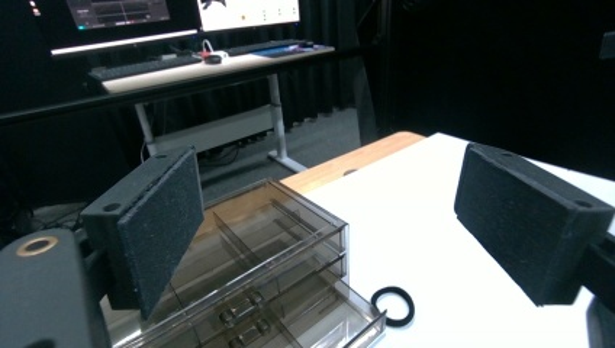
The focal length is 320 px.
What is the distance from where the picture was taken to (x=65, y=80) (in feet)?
4.98

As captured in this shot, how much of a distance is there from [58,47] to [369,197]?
4.681 ft

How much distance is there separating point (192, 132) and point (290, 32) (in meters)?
1.24

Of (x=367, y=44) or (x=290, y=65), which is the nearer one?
(x=290, y=65)

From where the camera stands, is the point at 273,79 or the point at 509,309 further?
the point at 273,79

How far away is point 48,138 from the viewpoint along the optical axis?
5.242 feet

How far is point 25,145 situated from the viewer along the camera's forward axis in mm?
1599

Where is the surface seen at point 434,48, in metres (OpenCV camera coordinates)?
(0.450, -0.438, 1.096)

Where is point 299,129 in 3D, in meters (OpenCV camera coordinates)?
(-0.059, -0.387, 2.800)

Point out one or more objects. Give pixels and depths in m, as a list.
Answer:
- box (269, 239): 0.365 m
- keyboard (144, 67): 1.347 m

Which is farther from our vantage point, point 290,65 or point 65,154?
point 65,154

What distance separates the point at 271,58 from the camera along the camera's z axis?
1.35m

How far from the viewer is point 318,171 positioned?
636 millimetres

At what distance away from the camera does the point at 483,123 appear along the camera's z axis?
0.99 meters

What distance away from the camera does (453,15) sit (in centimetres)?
98.9

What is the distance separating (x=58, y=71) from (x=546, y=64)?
6.346ft

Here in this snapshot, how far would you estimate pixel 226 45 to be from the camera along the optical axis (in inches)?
81.51

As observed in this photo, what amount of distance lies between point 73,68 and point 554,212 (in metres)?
1.95
